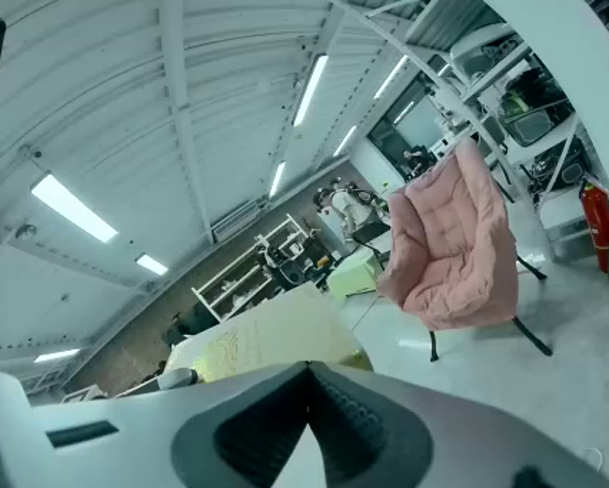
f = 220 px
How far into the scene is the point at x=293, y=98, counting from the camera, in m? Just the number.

3.30

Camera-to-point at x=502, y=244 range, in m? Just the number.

0.64

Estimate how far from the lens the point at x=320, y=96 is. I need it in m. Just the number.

3.76

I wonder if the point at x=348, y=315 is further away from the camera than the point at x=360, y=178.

nope

